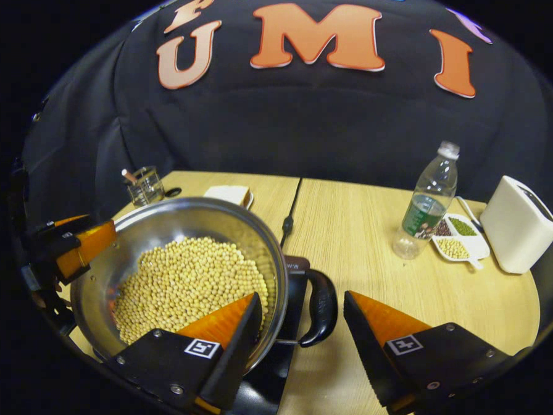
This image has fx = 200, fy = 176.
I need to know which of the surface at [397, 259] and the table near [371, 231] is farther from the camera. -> table near [371, 231]
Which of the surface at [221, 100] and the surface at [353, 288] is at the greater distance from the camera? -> surface at [221, 100]
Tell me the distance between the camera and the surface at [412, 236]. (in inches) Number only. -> 10.7
